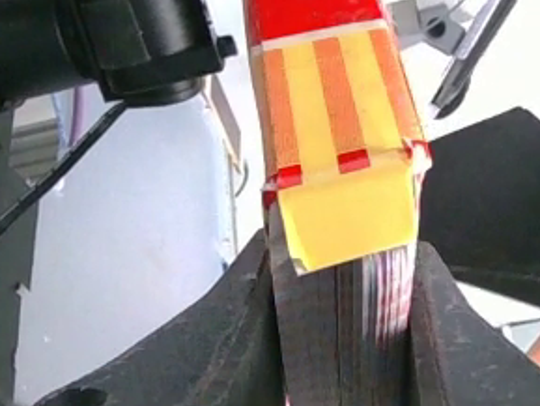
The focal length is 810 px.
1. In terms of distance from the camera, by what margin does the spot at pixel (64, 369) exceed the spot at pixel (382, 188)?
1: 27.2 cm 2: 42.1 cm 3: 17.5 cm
2
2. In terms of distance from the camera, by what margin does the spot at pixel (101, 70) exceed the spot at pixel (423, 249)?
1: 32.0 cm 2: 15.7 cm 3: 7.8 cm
1
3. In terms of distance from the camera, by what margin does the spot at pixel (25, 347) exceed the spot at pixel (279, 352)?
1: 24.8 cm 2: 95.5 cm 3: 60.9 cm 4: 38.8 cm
4
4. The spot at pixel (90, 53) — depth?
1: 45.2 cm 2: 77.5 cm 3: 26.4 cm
1
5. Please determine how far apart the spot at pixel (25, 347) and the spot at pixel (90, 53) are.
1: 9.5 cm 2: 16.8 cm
2
